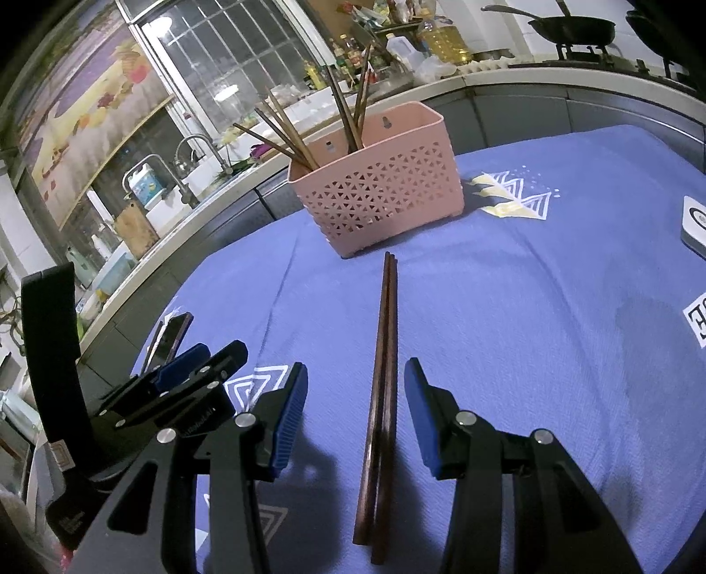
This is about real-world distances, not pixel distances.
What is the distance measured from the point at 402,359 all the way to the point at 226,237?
70.0cm

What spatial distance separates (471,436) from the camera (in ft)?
0.23

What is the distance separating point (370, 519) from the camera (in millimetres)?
116

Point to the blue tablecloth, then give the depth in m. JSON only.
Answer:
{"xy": [529, 309], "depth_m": 0.159}

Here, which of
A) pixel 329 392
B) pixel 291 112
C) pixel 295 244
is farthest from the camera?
pixel 291 112

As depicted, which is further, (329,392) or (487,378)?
(329,392)

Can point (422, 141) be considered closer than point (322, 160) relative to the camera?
Yes

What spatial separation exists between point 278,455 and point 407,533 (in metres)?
0.10

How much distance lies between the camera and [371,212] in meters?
0.26

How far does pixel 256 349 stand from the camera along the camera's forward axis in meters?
0.26

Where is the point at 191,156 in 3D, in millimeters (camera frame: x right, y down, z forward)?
(-779, -696, 980)

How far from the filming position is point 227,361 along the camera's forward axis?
6.20 inches

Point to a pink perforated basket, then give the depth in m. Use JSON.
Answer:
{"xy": [379, 198], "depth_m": 0.250}

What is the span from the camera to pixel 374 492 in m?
0.13

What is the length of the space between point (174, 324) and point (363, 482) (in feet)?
1.34

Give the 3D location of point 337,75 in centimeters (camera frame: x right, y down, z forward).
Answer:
(-8.4, -104.6, 92.4)

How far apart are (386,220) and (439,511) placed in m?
0.25

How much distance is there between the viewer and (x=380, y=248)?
0.922 feet

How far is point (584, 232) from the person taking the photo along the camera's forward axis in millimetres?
169
